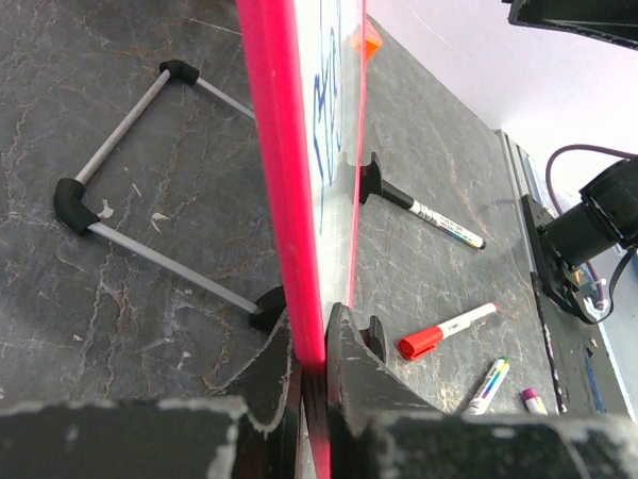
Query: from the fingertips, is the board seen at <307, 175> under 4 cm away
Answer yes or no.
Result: no
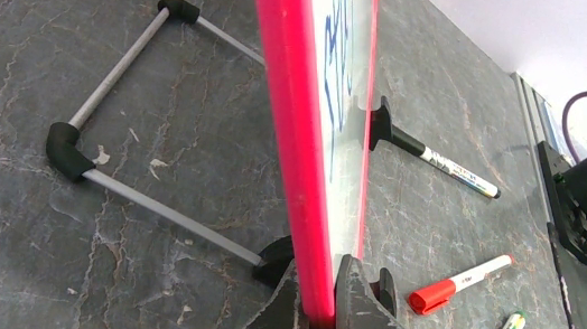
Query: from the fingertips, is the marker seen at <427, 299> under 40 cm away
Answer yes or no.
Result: yes
